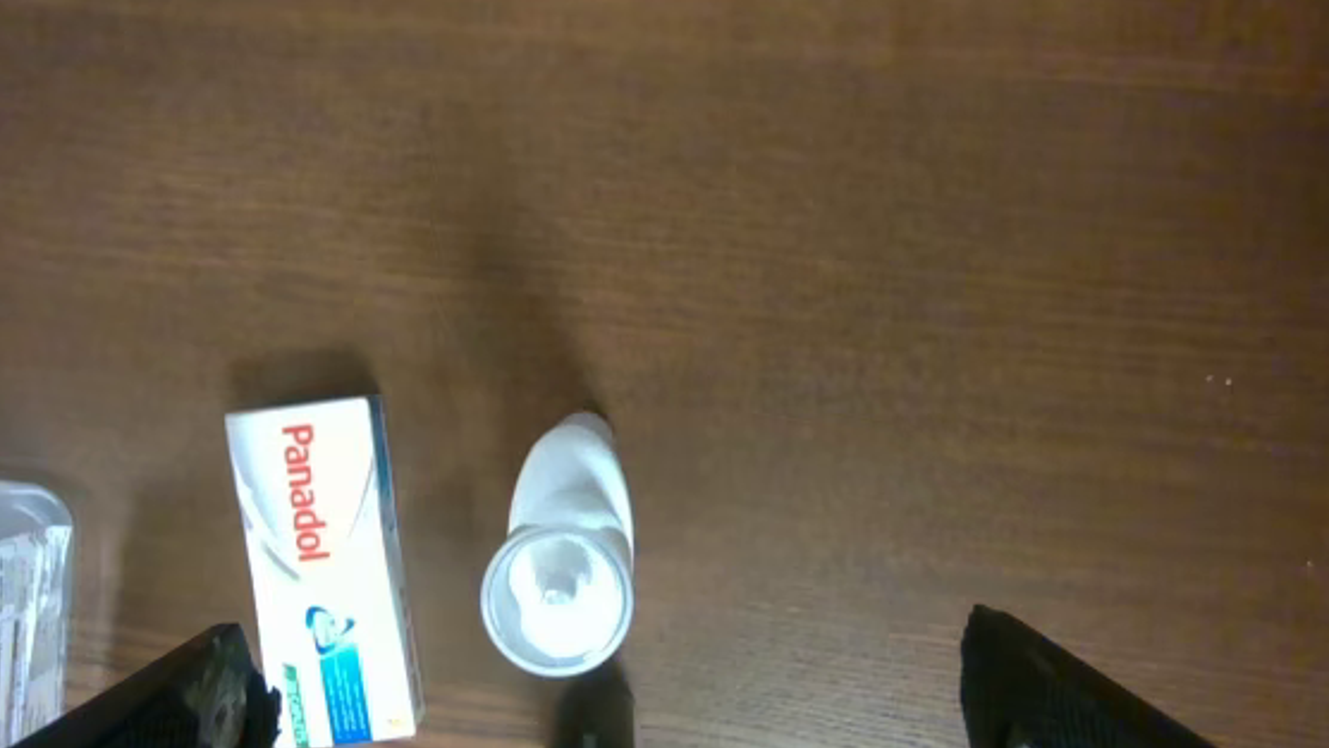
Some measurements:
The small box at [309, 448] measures 50 millimetres across.
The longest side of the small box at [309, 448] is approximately 120 millimetres.
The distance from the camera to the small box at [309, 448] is 268 millimetres.
